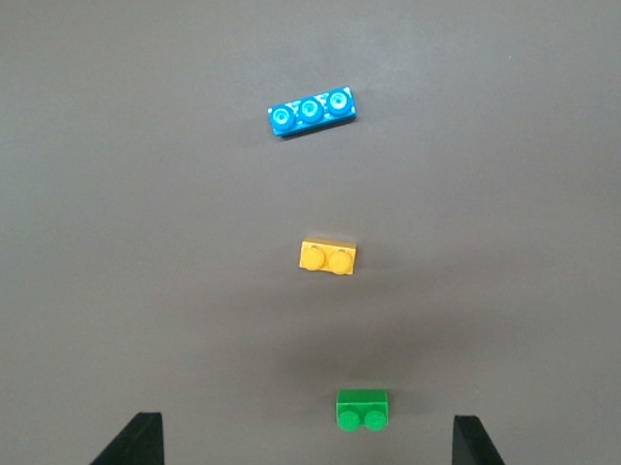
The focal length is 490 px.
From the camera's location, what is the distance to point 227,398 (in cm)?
64.3

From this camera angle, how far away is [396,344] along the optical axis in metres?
0.61

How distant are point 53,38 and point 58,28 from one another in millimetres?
13

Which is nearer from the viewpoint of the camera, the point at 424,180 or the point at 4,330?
the point at 424,180

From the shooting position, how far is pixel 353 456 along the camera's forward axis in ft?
2.10

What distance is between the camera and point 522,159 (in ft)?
1.85

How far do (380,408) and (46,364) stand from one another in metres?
0.44

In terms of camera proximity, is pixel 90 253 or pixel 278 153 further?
pixel 90 253

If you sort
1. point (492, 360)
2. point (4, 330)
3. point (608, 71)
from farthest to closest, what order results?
1. point (4, 330)
2. point (492, 360)
3. point (608, 71)

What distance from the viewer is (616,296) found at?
57.7 centimetres

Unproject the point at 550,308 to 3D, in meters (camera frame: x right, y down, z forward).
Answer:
(0.298, 0.095, 0.587)

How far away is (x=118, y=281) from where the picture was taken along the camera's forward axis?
632mm

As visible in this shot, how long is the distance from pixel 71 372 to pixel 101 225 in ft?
0.67

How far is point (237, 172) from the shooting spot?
0.60m

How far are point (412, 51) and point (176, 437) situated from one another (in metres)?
0.57

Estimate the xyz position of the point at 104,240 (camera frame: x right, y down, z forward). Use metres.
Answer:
(-0.256, 0.011, 0.625)

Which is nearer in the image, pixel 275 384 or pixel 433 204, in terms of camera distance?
pixel 433 204

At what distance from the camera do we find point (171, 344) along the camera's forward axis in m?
0.64

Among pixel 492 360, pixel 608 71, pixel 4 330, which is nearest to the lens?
pixel 608 71

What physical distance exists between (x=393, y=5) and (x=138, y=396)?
58.0 centimetres

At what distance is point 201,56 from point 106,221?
9.16 inches

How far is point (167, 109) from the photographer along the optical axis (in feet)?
1.95

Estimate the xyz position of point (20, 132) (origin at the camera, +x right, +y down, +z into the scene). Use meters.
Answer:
(-0.349, -0.121, 0.614)
